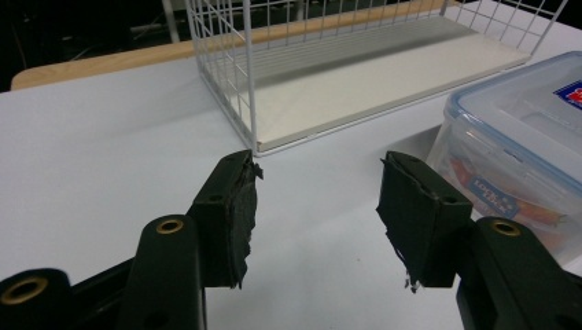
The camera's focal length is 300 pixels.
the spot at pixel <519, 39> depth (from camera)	17.8 inches.
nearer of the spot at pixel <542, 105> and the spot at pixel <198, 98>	The spot at pixel <542, 105>.
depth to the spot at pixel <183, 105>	12.1 inches.
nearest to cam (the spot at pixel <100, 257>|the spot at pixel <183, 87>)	The spot at pixel <100, 257>.
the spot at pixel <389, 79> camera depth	13.0 inches.
